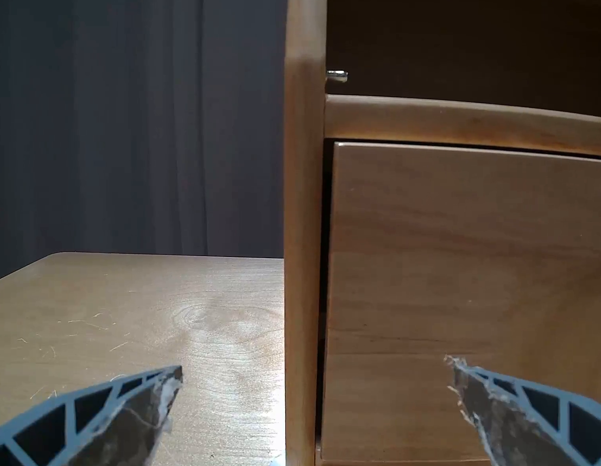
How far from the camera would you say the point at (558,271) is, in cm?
13.7 centimeters
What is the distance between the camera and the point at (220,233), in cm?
100.4 centimeters
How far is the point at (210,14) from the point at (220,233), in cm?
52.9 centimeters
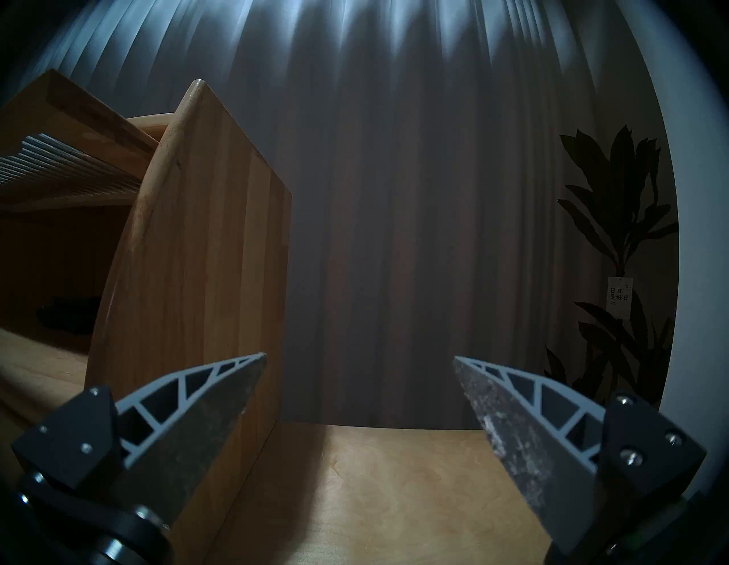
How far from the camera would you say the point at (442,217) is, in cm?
98.9 centimeters
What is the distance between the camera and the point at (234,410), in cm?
8.5 centimeters
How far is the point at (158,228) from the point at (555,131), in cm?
138.6 centimeters
